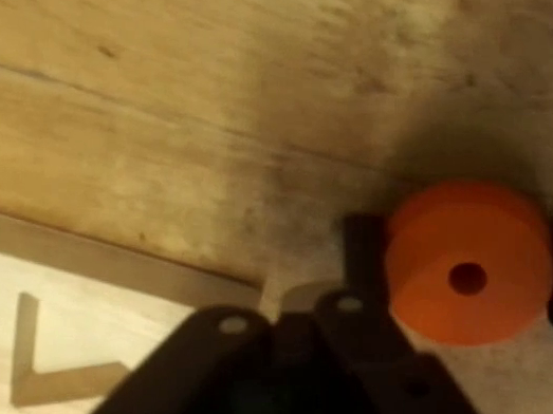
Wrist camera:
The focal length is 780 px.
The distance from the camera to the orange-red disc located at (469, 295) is 6.0 inches.
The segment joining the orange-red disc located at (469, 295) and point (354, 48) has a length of 2.1 inches.
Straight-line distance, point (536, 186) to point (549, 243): 0.5 inches.
